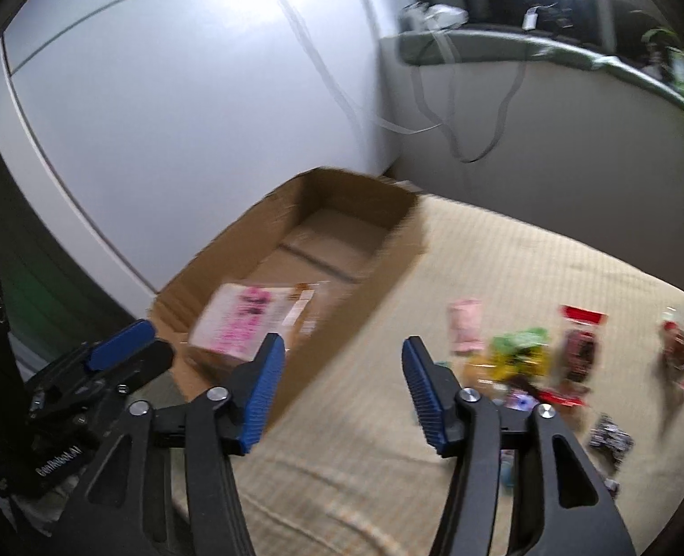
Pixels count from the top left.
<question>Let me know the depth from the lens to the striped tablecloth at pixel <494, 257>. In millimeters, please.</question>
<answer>252 mm</answer>
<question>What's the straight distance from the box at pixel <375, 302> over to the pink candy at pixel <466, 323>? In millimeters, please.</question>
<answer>83 mm</answer>
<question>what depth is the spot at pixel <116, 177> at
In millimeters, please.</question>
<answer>208 mm</answer>
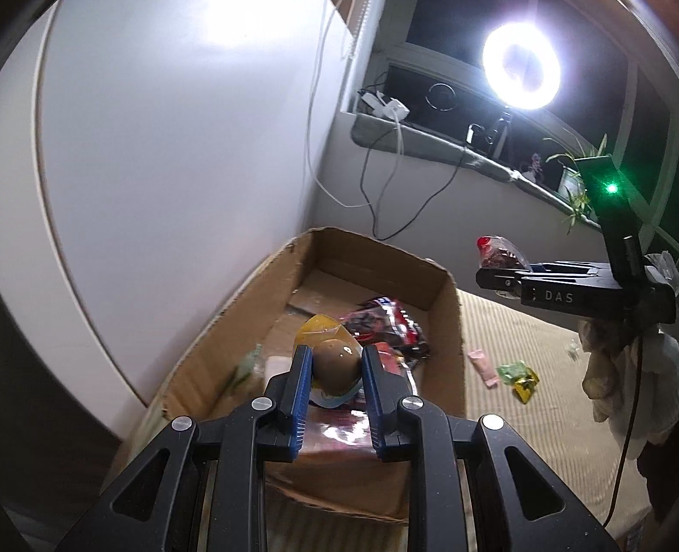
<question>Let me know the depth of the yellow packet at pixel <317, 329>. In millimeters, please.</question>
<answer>142 mm</answer>
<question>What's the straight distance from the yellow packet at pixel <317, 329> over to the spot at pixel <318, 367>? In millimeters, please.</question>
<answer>27 mm</answer>
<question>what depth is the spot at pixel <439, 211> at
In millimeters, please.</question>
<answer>644 mm</answer>
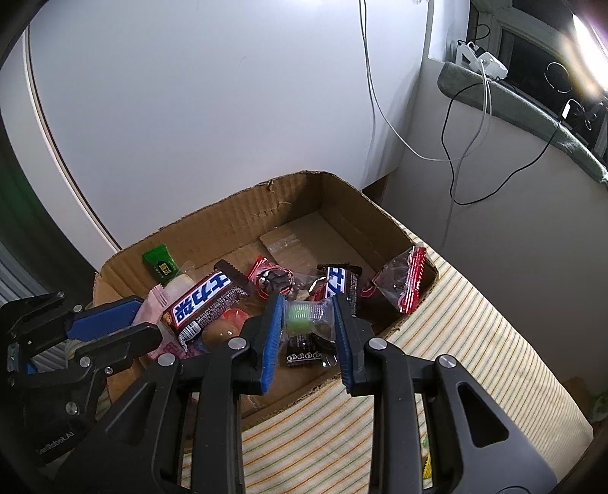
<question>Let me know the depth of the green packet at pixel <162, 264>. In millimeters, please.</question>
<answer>196 mm</answer>
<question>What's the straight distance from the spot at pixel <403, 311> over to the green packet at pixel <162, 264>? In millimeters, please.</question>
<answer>212 mm</answer>
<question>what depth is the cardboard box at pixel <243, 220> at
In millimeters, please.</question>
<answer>233 mm</answer>
